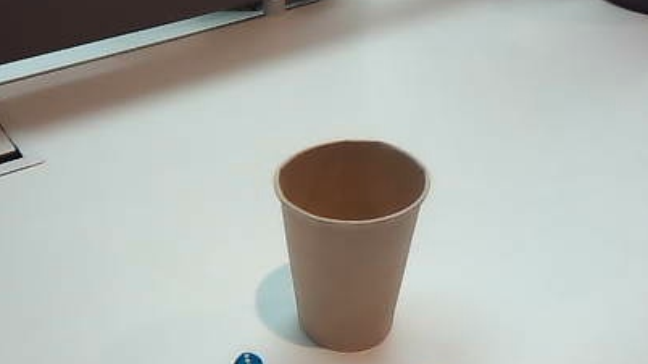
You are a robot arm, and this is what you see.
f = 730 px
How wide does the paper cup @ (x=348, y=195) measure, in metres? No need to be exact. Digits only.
0.06
